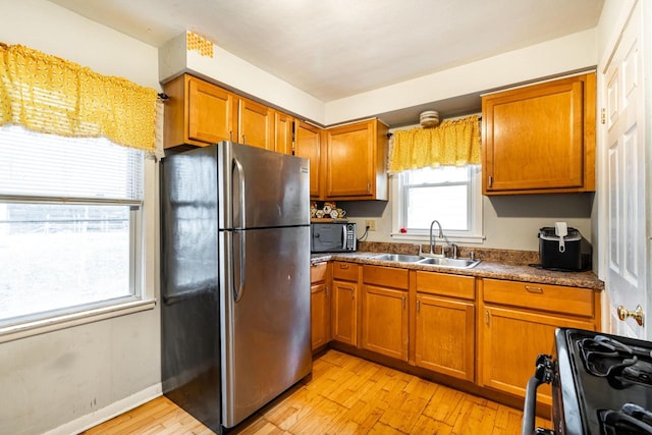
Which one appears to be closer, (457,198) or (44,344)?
(44,344)

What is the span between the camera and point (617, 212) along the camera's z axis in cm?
144

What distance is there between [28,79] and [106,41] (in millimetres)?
553

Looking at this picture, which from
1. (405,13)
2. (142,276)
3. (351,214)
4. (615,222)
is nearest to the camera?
(615,222)

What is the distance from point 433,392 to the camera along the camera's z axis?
215cm

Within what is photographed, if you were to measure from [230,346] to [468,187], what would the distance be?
2.29 m

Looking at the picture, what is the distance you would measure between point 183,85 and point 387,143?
192 centimetres

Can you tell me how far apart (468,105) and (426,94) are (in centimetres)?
37

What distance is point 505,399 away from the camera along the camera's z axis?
201cm

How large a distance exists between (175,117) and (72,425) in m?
1.94

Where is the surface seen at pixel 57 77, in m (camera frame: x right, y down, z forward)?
(-1.45, -0.75, 1.62)

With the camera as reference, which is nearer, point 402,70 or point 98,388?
point 98,388

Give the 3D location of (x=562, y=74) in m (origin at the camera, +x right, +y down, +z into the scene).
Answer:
(1.57, -0.95, 2.00)

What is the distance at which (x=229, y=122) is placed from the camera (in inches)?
87.7

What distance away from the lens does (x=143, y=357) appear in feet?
6.72

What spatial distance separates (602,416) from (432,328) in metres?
1.80

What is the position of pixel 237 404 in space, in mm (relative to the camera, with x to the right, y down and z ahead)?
(-511, 1088, 1748)

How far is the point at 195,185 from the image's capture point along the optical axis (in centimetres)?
186

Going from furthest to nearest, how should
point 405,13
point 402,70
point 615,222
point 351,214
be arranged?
1. point 351,214
2. point 402,70
3. point 405,13
4. point 615,222

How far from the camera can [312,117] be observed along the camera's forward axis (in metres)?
2.96

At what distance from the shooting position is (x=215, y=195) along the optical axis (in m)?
1.73

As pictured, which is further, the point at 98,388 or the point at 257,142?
the point at 257,142

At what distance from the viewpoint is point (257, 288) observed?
185 cm
